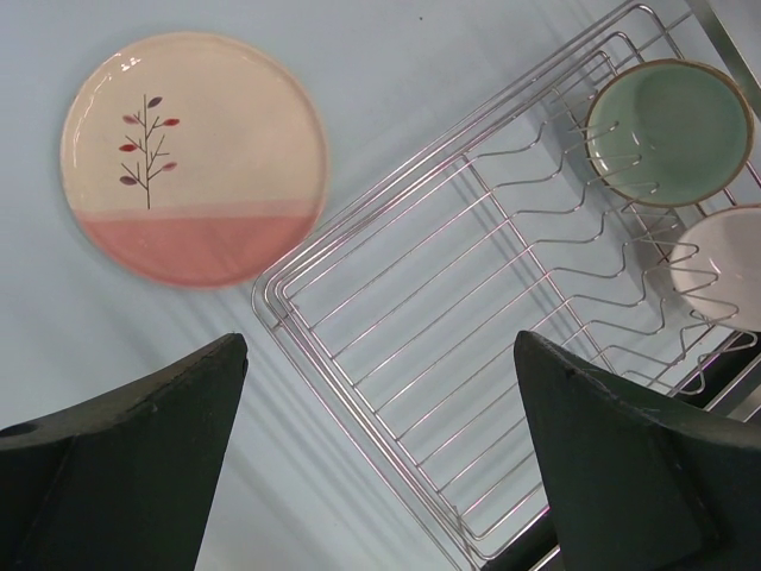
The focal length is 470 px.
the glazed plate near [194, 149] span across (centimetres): 20.9
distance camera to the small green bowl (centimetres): 35.7
